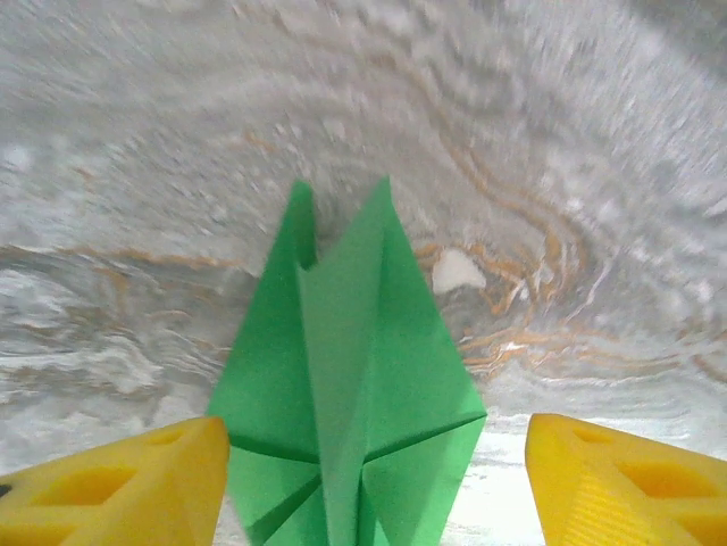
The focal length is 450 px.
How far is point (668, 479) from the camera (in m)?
0.07
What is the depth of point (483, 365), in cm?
17.9
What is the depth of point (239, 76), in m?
0.18
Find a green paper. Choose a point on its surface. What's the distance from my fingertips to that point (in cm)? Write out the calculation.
Where the fingertips would meet: pixel (375, 441), depth ≈ 9.3 cm
Green paper: pixel (361, 375), depth ≈ 16.0 cm
Forward = object depth − fingertip depth = 16.0 − 9.3 = 6.7 cm
Right of the fingertips ≈ -0.4 cm
Down from the fingertips ≈ 0.2 cm
Straight-line distance = √(forward² + right² + down²) = √(6.7² + (-0.4)² + 0.2²) = 6.7 cm
